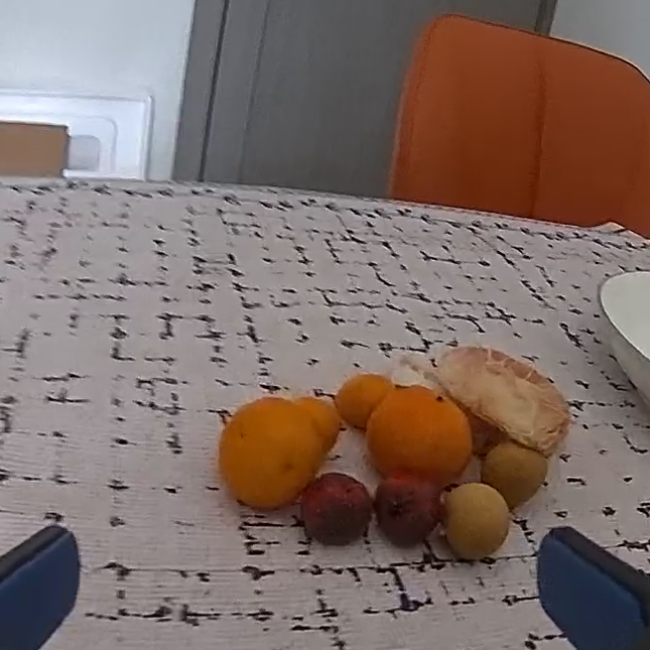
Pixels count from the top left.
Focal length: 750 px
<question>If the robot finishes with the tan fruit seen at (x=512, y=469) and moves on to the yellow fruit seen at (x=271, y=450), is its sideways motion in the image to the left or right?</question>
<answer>left</answer>
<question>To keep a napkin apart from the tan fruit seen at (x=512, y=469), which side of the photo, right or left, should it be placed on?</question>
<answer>left</answer>
